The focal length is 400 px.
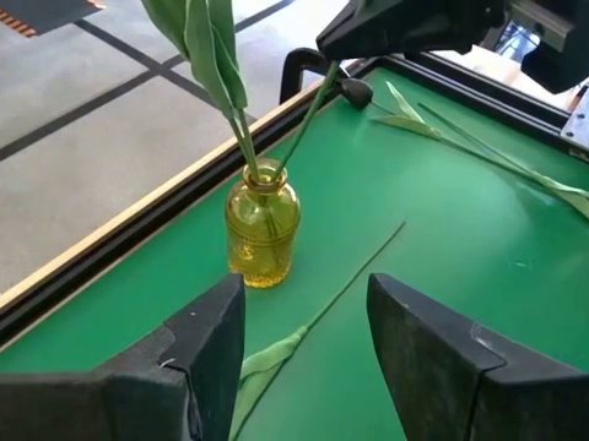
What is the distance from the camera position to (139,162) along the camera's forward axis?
1.59 m

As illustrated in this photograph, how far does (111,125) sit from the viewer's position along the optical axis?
67.10 inches

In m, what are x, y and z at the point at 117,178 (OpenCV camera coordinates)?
(-0.700, -0.167, 1.525)

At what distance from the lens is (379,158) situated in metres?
0.52

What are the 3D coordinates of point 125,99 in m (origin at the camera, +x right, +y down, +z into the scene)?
(-0.794, -0.568, 1.822)

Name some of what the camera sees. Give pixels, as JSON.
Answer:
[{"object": "yellow glass vase", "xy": [263, 229]}]

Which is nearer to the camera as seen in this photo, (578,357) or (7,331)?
(7,331)

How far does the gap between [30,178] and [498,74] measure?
5.206ft

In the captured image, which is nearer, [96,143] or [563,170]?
[563,170]

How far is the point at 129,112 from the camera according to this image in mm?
1775

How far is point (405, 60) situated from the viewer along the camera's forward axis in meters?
0.64

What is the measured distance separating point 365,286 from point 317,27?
7.903 ft

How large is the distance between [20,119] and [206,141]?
83.4 centimetres

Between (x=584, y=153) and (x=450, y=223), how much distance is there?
24.3cm

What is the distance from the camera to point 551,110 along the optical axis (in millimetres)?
590

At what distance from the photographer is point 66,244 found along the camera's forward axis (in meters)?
1.32

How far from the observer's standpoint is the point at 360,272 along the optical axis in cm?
40.7
